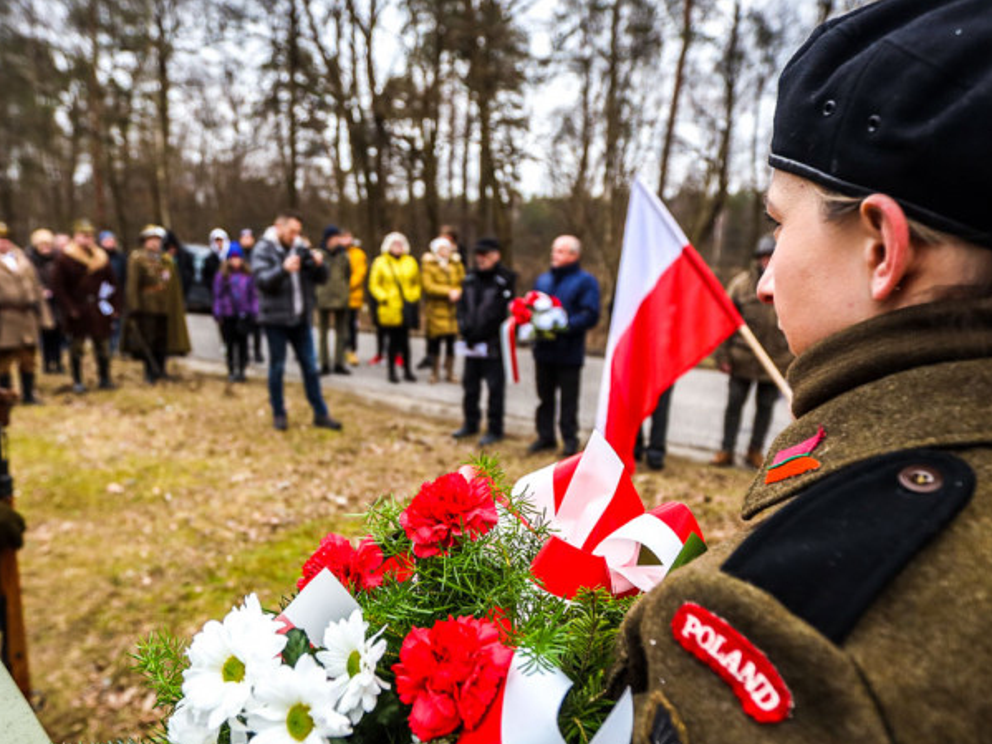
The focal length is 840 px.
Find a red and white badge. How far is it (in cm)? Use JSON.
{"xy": [734, 661], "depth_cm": 47.6}
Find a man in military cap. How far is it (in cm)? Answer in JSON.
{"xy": [939, 547], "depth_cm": 47.4}
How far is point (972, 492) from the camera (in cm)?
49.5
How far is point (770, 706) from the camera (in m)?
0.455
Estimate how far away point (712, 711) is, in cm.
47.1
